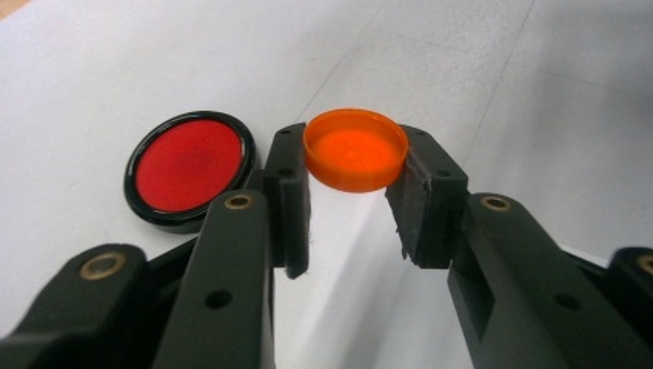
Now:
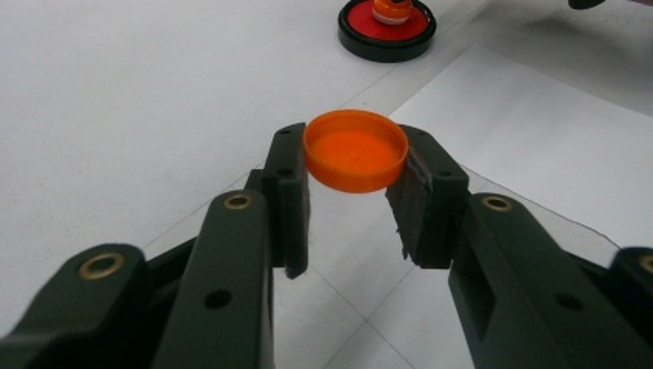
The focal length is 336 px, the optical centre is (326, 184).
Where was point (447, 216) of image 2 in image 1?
on the gripper
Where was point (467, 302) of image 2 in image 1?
on the gripper
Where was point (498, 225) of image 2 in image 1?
on the gripper
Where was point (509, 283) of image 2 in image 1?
on the gripper
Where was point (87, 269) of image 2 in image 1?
on the gripper
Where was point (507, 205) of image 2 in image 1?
on the gripper
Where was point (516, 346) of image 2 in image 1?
on the gripper
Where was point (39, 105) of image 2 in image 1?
out of view
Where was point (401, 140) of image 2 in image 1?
on the gripper
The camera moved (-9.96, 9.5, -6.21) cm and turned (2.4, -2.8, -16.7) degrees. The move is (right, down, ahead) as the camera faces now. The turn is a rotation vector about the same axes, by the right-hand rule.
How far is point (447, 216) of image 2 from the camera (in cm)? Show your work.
Match in image 1: it moves with the camera, so can't triangulate
Depth ≈ 8.6 cm
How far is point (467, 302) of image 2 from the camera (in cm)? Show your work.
Match in image 1: it moves with the camera, so can't triangulate
Depth ≈ 7.7 cm
